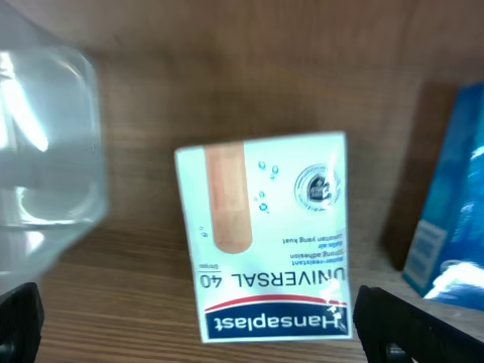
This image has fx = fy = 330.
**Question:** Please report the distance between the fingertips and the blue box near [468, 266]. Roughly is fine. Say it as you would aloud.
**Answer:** six inches

